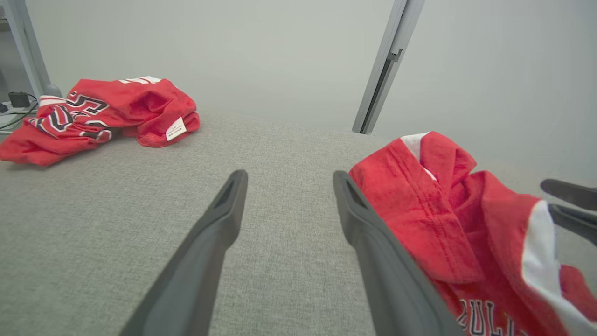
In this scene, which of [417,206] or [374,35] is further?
[374,35]

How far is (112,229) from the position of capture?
186 millimetres

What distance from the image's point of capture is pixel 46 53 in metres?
0.630

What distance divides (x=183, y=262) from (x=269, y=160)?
0.774 ft

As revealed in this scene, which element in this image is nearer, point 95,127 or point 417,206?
point 417,206

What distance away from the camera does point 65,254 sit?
0.537ft

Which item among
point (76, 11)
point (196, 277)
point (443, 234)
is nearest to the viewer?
point (196, 277)

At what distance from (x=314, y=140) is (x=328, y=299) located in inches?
9.71

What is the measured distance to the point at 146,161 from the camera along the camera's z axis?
0.856ft

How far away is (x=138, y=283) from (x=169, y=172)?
0.123 m

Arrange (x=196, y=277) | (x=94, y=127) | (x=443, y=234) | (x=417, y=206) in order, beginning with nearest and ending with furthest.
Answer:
(x=196, y=277) → (x=443, y=234) → (x=417, y=206) → (x=94, y=127)

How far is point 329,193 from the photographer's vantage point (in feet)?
0.855

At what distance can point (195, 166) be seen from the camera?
0.266m

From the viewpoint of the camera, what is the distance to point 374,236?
69mm

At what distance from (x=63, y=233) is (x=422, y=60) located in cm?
78.6

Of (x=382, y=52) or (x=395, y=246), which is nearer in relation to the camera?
(x=395, y=246)

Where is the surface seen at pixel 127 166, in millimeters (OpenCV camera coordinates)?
(-190, 5, 250)

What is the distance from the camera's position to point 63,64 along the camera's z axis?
64.9 cm

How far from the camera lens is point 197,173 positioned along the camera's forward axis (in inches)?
10.06

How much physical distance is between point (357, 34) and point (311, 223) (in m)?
0.565

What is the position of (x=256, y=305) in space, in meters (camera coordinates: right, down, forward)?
(-0.029, 0.101, 0.158)

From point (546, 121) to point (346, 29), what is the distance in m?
0.731

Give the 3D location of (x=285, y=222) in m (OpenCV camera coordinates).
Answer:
(-0.012, 0.058, 0.217)
